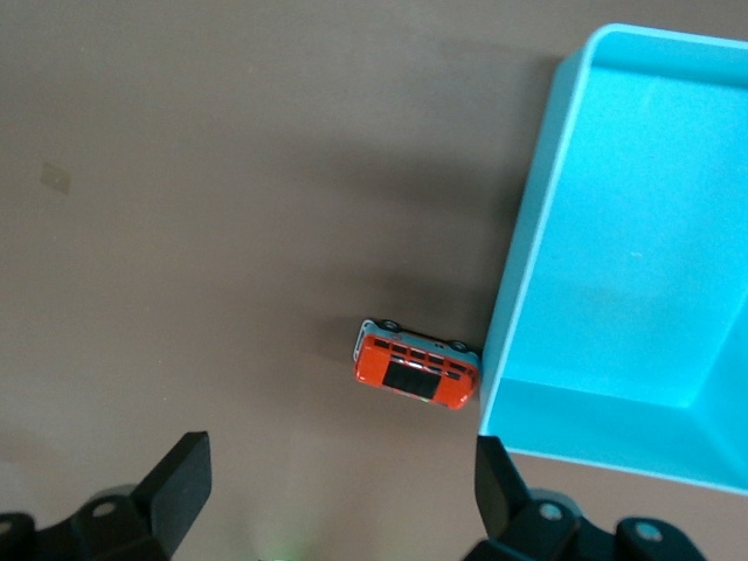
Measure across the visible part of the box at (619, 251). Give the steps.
Actual size ≈ 32.8 cm
Endpoints: (613, 467), (626, 26)
Apparent size = √((626 − 613)² + (467 − 26)²) = 441 px
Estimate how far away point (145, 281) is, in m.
0.468
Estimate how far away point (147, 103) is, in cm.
40.3
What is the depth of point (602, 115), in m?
0.370
